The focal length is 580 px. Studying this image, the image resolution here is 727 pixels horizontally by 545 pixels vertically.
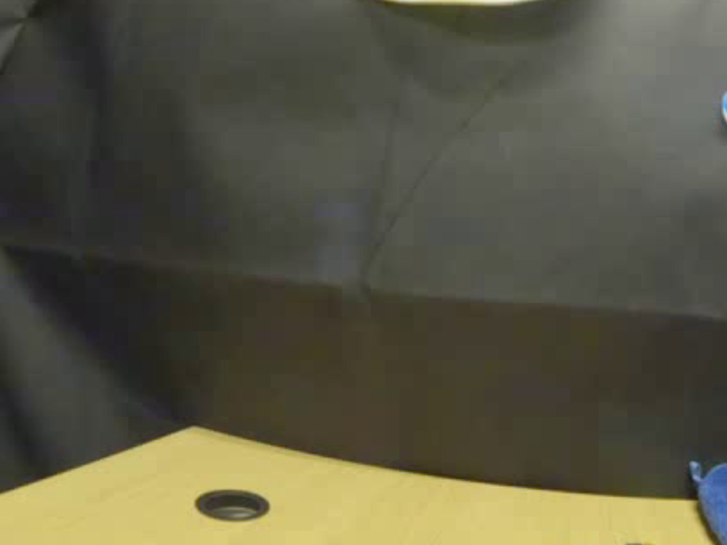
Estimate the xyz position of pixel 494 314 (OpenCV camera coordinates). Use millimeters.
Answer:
(109, 40, 464)

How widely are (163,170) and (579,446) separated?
510 mm

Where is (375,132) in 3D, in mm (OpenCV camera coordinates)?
(4, -141, 503)

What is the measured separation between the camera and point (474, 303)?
46.9cm

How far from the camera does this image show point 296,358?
52.4 centimetres

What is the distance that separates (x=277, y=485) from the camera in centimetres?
44.8

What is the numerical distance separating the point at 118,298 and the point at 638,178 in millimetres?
540

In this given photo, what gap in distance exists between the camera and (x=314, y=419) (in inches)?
20.63

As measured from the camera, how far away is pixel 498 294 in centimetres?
46.3

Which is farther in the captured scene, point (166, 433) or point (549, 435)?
point (166, 433)

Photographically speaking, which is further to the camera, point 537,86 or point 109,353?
point 109,353

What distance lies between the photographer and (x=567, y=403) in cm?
44.6

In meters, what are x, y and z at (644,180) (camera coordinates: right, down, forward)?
(0.231, -0.092, 0.431)

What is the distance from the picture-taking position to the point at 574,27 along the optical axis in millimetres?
459

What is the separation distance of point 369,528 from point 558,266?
0.280 m

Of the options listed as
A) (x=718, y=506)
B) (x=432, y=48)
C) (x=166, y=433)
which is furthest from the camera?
(x=166, y=433)

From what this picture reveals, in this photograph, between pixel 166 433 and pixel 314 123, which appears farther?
pixel 166 433

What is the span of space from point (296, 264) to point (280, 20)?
0.285 meters

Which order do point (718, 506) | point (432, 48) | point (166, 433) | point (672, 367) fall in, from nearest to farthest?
point (718, 506) < point (672, 367) < point (432, 48) < point (166, 433)

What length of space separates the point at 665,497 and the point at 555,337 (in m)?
0.200

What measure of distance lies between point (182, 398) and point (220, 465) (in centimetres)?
11.8

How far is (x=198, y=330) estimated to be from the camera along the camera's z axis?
55.7cm

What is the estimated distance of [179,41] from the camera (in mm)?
585
